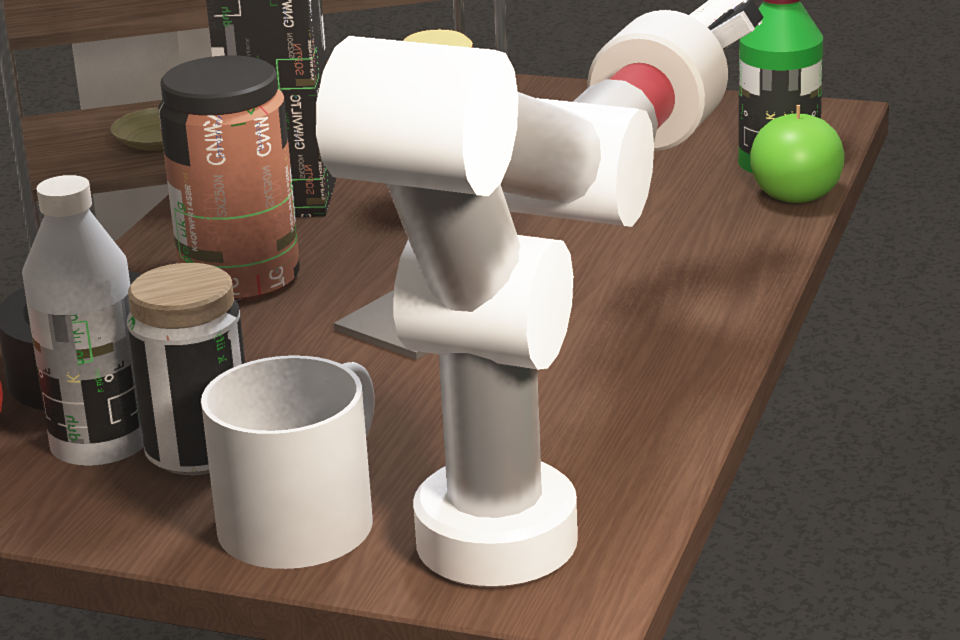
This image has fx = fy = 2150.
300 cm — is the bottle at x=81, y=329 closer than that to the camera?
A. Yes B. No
A
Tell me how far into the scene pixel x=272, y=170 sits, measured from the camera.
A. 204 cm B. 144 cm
B
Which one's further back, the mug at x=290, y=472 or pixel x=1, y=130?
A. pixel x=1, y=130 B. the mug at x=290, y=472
A
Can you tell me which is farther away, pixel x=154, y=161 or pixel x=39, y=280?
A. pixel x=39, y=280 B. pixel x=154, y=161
B
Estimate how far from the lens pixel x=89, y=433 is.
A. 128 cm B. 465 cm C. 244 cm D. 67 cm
A
